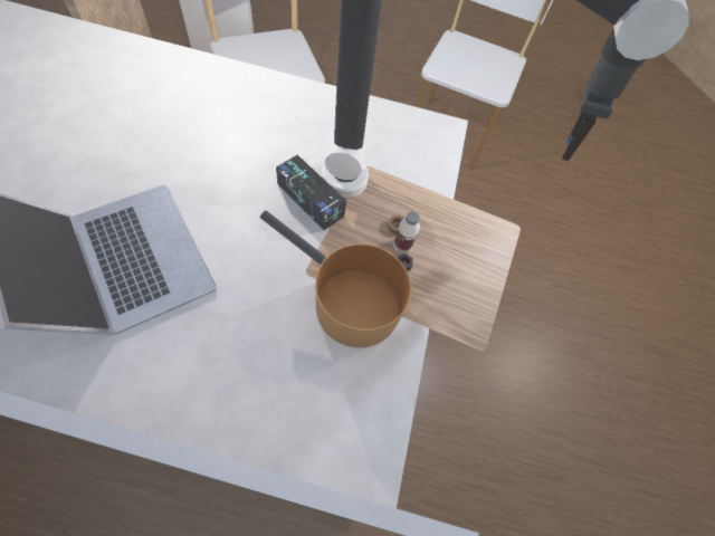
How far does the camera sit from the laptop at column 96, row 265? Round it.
96cm
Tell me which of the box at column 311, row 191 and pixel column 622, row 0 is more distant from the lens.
The box at column 311, row 191
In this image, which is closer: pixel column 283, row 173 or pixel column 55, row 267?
Pixel column 55, row 267
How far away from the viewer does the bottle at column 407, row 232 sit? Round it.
99cm
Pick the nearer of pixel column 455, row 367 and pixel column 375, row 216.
Pixel column 375, row 216
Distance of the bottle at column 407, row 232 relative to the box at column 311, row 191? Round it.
26cm
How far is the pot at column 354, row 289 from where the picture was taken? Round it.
100cm
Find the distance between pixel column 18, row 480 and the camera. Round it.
148cm
